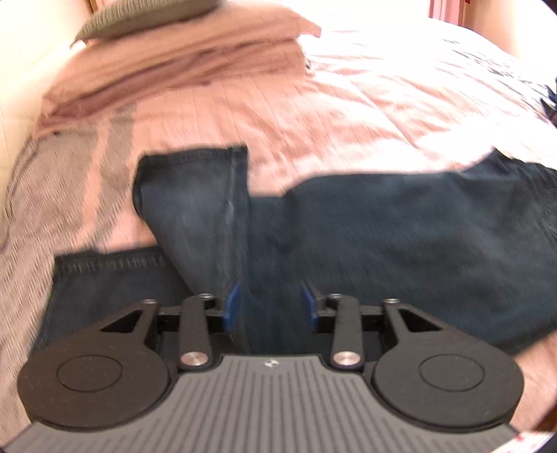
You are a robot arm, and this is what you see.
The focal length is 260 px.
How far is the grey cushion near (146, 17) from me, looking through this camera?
Approx. 418 mm.
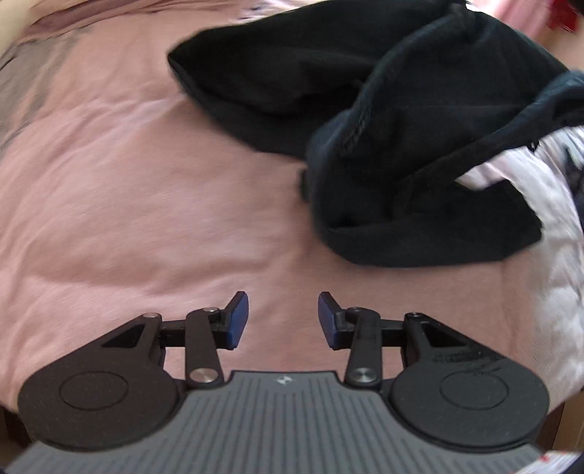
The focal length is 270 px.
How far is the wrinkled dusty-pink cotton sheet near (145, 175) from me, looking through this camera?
Approx. 259 mm.
